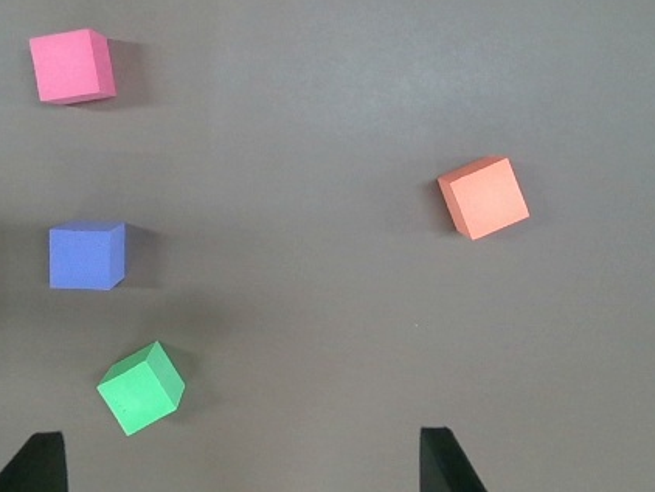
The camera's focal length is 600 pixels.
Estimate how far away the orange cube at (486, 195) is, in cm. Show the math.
Real span ≈ 6.8 cm
Opposite edges: (449, 210), (517, 183)
Apparent span = √((517 − 449)² + (210 − 183)²) = 73 px
Distance = focal length × real span ÷ apparent span = 600 × 6.8 ÷ 73 = 55.9 cm
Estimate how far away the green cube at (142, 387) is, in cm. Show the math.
Real span ≈ 7.7 cm
Opposite edges: (109, 407), (175, 369)
Apparent span = √((175 − 109)² + (407 − 369)²) = 76 px
Distance = focal length × real span ÷ apparent span = 600 × 7.7 ÷ 76 = 60.8 cm
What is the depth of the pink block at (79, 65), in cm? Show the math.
Real span ≈ 7.3 cm
Opposite edges: (36, 73), (111, 61)
Apparent span = √((111 − 36)² + (73 − 61)²) = 76 px
Distance = focal length × real span ÷ apparent span = 600 × 7.3 ÷ 76 = 57.6 cm
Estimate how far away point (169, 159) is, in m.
0.63
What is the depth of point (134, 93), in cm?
62.5
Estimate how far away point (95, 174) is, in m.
0.64
